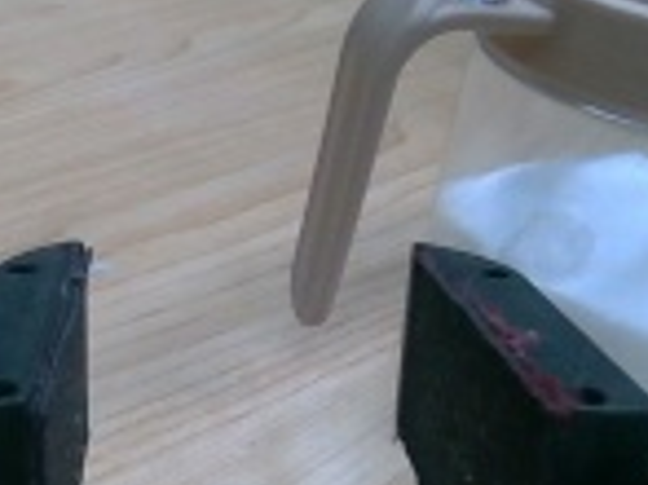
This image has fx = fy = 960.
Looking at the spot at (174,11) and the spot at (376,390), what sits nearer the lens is the spot at (376,390).
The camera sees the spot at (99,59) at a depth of 35.3 cm.
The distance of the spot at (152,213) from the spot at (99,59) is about 11.2 cm.
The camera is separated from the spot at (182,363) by 21.5 cm.
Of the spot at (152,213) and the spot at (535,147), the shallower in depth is the spot at (535,147).
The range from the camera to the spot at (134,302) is 23.1 cm.
